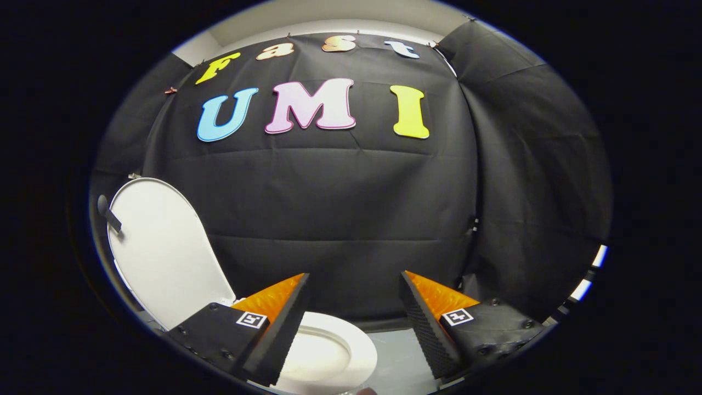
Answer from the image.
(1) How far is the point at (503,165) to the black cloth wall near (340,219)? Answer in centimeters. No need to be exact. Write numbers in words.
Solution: Seventy-five centimetres.
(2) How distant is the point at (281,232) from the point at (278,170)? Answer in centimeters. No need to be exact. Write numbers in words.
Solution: Twenty-six centimetres.
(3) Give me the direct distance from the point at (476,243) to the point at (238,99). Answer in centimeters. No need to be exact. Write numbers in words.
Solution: One hundred thirty-six centimetres.
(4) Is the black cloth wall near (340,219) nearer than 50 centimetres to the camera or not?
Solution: No.
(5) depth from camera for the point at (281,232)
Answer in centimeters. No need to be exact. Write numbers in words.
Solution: Sixty-three centimetres.
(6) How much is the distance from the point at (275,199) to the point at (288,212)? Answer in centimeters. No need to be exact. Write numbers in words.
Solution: Seven centimetres.
